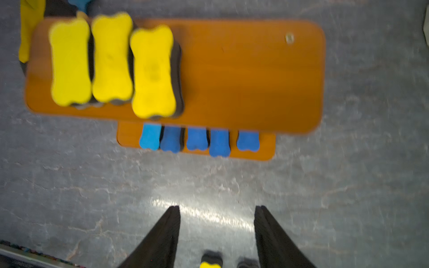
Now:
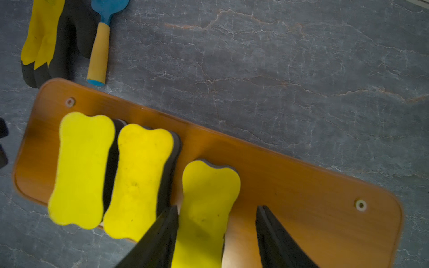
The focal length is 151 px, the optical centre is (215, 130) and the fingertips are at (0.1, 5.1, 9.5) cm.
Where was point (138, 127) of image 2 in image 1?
[104, 18]
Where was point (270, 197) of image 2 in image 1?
[219, 54]
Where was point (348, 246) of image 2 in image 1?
[285, 71]
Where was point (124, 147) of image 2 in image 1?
[97, 33]
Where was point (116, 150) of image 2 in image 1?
[92, 39]
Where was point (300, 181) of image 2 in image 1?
[239, 35]
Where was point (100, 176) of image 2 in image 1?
[84, 61]
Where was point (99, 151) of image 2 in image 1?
[80, 45]
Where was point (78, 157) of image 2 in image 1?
[66, 53]
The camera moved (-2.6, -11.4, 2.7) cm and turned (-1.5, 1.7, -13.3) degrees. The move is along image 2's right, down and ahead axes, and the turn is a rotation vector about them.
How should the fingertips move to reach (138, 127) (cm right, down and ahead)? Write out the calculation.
In image 1: (104, 18)
Lens distortion: small
Corrected for the turn = (104, 18) rotated by (1.5, -1.7, 13.3) degrees = (125, -15)
Disparity in y = -15 - 127 = -142 px
Pixels from centre = -15 - 130 = -145 px
Depth = (focal length × move down - pixels from centre × move ahead) / disparity = (151 × (-11.4) - (-145) × 2.7) / (-142) = (-1721.4 - (-391.5)) / (-142) = -1329.9 / (-142) = 9.4 cm
Right of the camera = (x - centre x) × depth / focal length = (138 - 215) × 9.4 / 151 = -4.8 cm
Down from the camera = (y - centre y) × depth / focal length = (127 - 130) × 9.4 / 151 = -0.2 cm
Offset = (right, down, depth) - fingertips = (-4.8, -0.2, 9.4) - (0.1, 5.1, 9.5) = (-4.9, -5.3, -0.1) cm
Would closing now pinch that exact spot? no
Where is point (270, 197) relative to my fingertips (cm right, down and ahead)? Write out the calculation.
In image 1: (219, 54)
Lens distortion: small
Corrected for the turn = (219, 54) rotated by (1.5, -1.7, 13.3) degrees = (233, 52)
Disparity in y = 52 - 197 = -145 px
Pixels from centre = 52 - 130 = -78 px
Depth = (focal length × move down - pixels from centre × move ahead) / disparity = (151 × (-11.4) - (-78) × 2.7) / (-145) = (-1721.4 - (-210.6)) / (-145) = -1510.8 / (-145) = 10.4 cm
Right of the camera ≈ 3.8 cm
Down from the camera ≈ 4.3 cm
Offset = (right, down, depth) - fingertips = (3.8, 4.3, 10.4) - (0.1, 5.1, 9.5) = (3.7, -0.8, 0.9) cm
Would closing now pinch that exact spot? maybe
